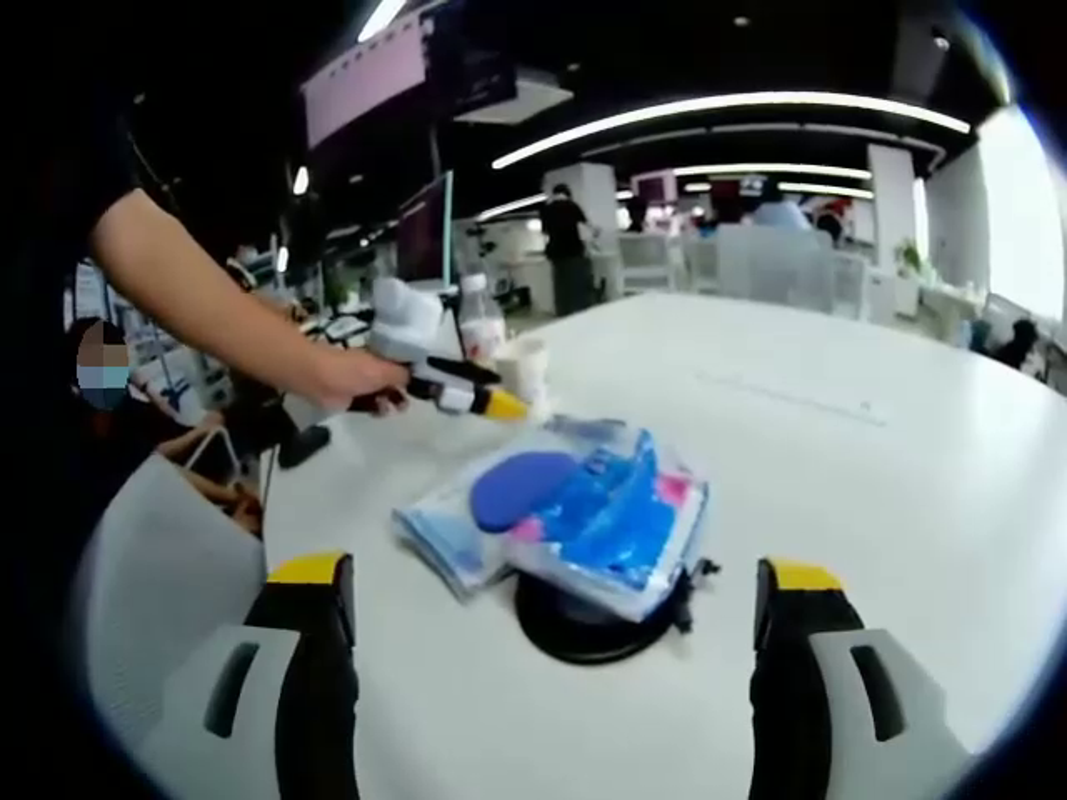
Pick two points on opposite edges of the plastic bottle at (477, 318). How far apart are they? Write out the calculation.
Real size: about 5.7 cm
Opposite edges: (461, 321), (502, 315)
Size in the image = sqrt((502 - 461)^2 + (321 - 315)^2) = 41 px
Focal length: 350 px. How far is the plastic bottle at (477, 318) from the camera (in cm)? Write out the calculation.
Distance = focal length * real size / size in the image = 350 * 5.7 / 41 = 48.7 cm
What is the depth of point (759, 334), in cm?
61.4
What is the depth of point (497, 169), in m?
4.831
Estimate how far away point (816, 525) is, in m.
0.208
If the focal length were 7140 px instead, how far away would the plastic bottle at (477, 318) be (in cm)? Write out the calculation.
Distance = focal length * real size / size in the image = 7140 * 5.7 / 41 = 992.6 cm
